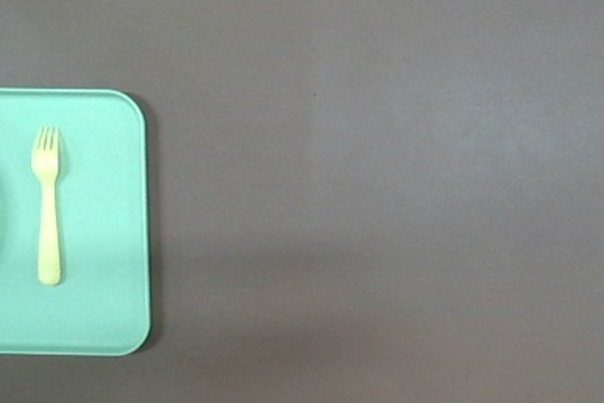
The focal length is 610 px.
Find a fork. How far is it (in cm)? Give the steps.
Position in the image: (47, 142)
Endpoints: (44, 127), (46, 285)
Span in the image = sqrt((46 - 44)^2 + (285 - 127)^2) = 158 px
Real span: about 15.8 cm
Distance = focal length * real span / span in the image = 610 * 15.8 / 158 = 61.0 cm
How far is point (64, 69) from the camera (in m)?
0.591
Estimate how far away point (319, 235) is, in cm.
61.0
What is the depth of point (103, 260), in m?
0.608
